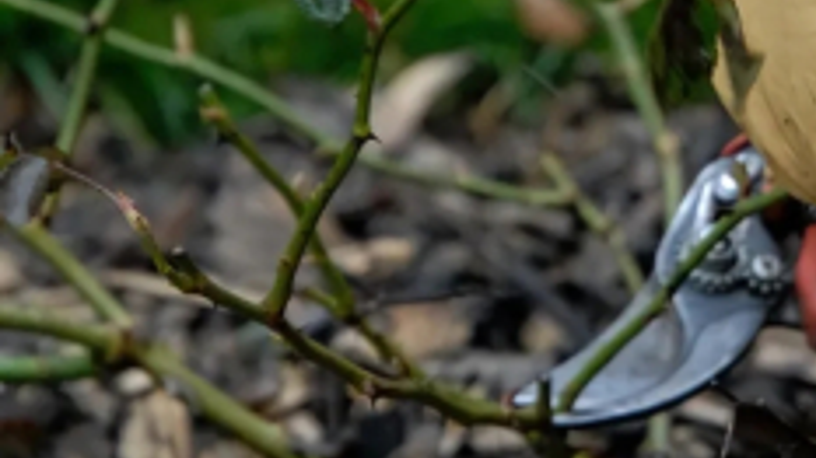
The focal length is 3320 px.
Longest visible extent of the metal shear blade at pixel x=688, y=319?
Options: 83 millimeters | 347 millimeters | 134 millimeters | 215 millimeters
Answer: 83 millimeters
How wide should I open the fingers to get around the metal shear blade at pixel x=688, y=319?
Options: 66 millimeters | 31 millimeters
Answer: 31 millimeters
How far off is the metal shear blade at pixel x=688, y=319 from whoever took this picture?
Options: 1722 millimeters | 869 millimeters
Answer: 869 millimeters
The pruning shears at pixel x=775, y=291 or the green leaf at pixel x=684, y=43, which one's closer?
Options: the pruning shears | the green leaf
Answer: the green leaf
